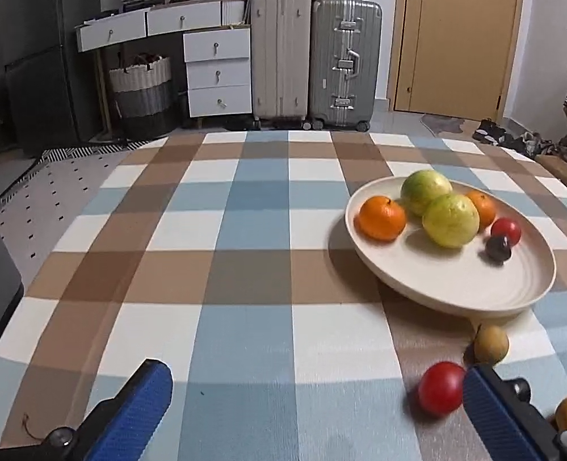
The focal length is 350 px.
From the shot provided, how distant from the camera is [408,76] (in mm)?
2243

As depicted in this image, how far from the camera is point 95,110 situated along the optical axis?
1.973m

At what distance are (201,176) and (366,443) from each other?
1.157 ft

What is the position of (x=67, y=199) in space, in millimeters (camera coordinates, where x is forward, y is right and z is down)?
(1422, -1027, -167)

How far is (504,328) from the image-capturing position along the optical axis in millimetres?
220

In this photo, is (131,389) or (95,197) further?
(95,197)

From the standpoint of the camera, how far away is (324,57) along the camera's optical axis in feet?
5.650

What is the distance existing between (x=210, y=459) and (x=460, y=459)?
5.45 inches

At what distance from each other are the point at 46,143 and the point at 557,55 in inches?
134.68

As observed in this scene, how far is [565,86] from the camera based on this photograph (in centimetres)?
156.3

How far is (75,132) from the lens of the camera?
1839 millimetres

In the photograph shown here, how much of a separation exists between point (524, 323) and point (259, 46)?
73.71 inches

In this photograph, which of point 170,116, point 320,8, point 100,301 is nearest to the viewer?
point 100,301

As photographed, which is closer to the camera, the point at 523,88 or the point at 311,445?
the point at 311,445

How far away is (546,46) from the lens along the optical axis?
1694 millimetres

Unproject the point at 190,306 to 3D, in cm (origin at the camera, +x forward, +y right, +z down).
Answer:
(24.9, -7.0, 5.5)

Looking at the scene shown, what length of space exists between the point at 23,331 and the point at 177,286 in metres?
0.144

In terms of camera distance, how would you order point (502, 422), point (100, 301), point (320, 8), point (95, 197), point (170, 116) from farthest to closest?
point (170, 116) → point (320, 8) → point (95, 197) → point (100, 301) → point (502, 422)

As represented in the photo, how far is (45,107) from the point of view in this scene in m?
1.715

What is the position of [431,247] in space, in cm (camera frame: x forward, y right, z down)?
(29.8, 13.5, 1.4)

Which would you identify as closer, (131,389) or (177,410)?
(131,389)

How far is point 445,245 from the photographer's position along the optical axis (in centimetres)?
28.2

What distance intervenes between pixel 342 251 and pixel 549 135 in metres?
2.381
